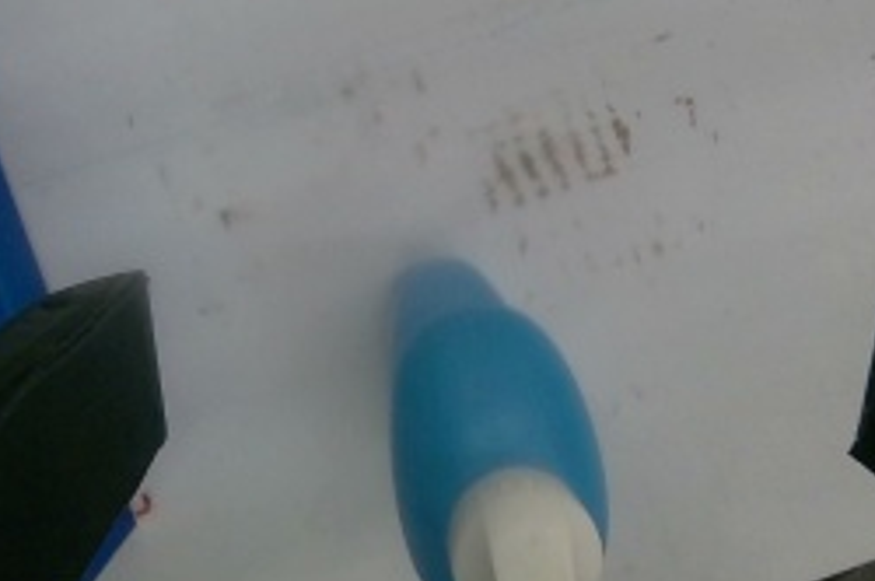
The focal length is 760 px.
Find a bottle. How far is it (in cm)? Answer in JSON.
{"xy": [498, 477], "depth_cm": 16.9}
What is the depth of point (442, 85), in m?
0.336
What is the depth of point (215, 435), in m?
0.341
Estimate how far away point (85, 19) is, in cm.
32.2
